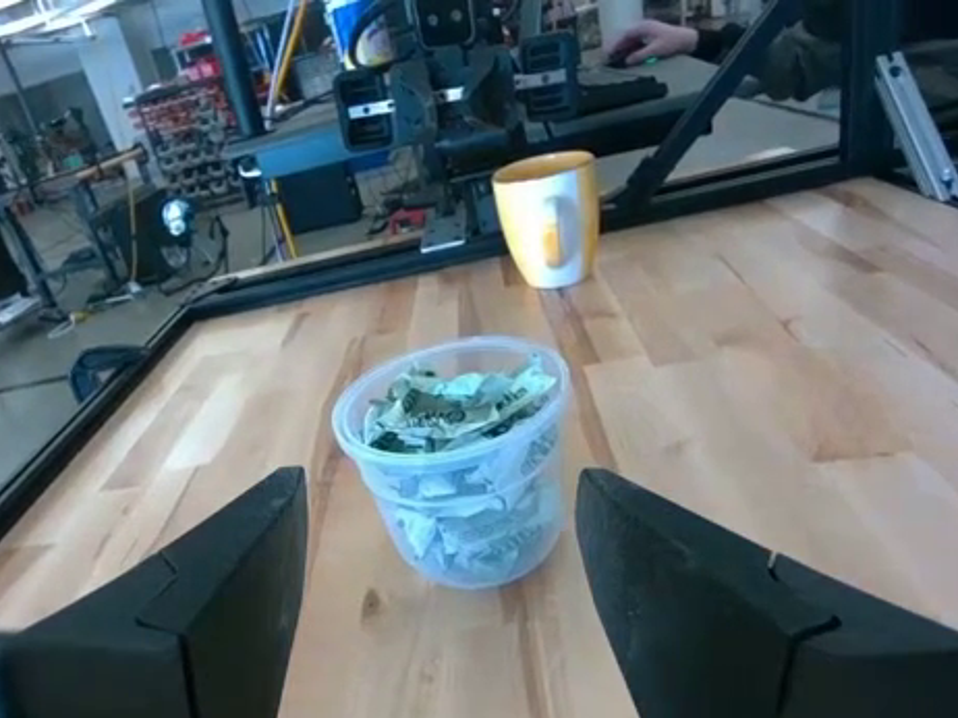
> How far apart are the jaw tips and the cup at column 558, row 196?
Roughly 0.389 m.
